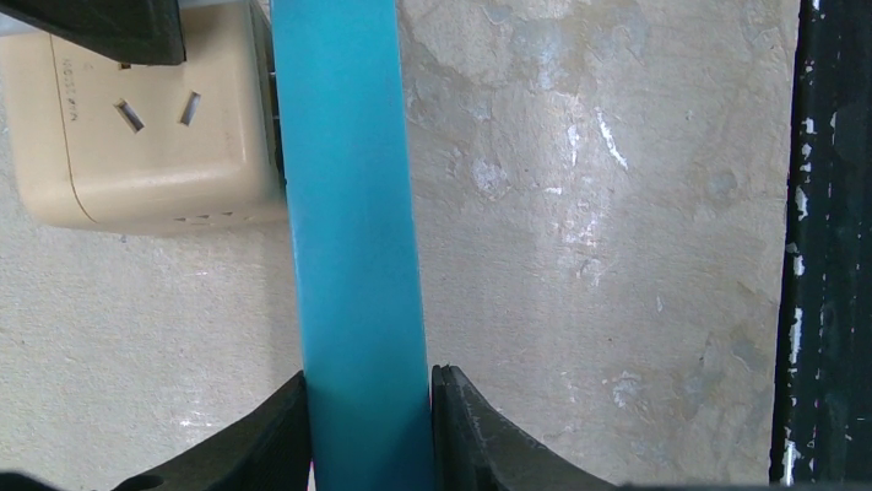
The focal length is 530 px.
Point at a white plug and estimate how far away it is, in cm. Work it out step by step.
Position in the image: (144, 140)
Opposite edges: (11, 141), (274, 108)
Span in the image = sqrt((274 - 11)**2 + (141 - 108)**2) = 265 px
Real span ~ 5.9 cm
Depth = focal length * real span / span in the image = 530 * 5.9 / 265 = 11.8 cm
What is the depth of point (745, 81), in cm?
17.7
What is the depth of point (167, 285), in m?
0.176
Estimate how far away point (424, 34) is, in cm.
17.4
